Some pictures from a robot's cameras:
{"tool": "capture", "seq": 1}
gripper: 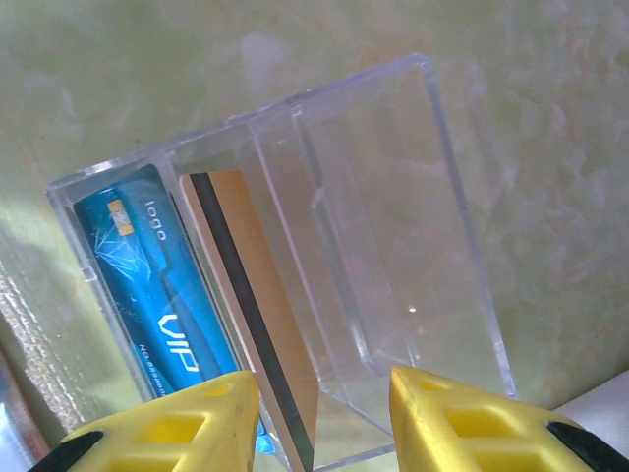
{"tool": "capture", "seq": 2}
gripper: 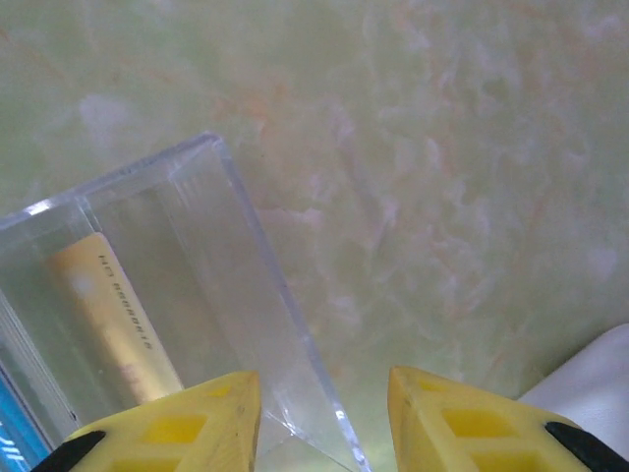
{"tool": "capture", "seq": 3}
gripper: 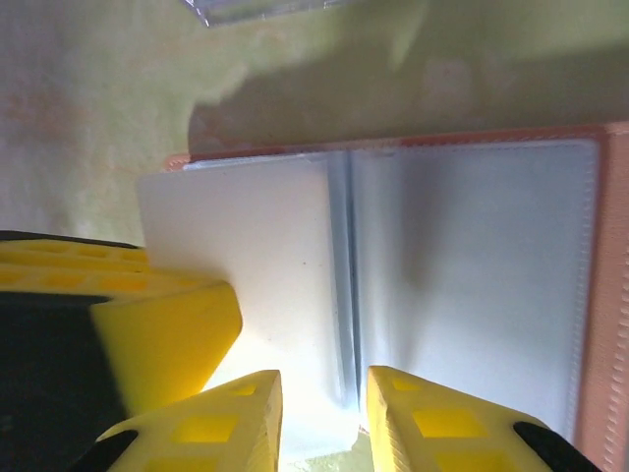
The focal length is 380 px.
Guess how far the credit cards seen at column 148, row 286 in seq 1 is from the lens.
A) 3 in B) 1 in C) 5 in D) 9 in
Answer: C)
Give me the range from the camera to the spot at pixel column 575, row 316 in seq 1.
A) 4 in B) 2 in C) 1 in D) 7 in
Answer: D)
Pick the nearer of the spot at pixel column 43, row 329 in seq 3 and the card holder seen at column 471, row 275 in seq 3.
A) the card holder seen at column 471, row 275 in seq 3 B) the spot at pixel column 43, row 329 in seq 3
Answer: B)
